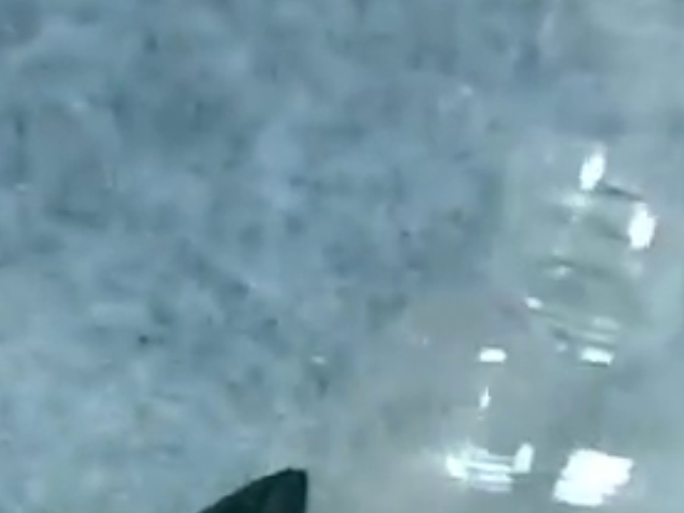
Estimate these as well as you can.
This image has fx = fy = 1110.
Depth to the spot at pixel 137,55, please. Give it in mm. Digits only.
119
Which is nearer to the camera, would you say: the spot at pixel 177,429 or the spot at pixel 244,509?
spot at pixel 244,509
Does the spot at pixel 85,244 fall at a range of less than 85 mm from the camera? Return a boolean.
False
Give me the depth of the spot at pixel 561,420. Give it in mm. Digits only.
130
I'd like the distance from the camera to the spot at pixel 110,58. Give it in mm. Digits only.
120
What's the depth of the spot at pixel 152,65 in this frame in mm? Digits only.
120
